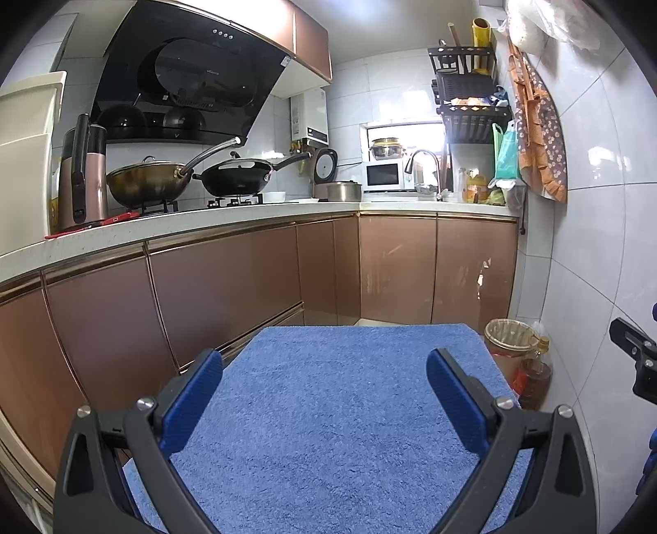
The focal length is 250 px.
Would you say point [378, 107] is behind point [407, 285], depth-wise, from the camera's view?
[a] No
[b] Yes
[b] Yes
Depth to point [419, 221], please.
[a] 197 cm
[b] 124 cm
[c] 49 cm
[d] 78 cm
[b] 124 cm
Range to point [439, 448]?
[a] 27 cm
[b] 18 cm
[a] 27 cm
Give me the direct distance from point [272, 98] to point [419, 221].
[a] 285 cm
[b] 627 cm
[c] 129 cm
[c] 129 cm
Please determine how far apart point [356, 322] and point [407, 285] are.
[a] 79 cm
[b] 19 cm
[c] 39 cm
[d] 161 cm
[c] 39 cm
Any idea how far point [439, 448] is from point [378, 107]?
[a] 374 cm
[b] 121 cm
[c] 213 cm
[c] 213 cm
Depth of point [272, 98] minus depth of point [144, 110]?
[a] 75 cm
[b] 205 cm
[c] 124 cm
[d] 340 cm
[a] 75 cm
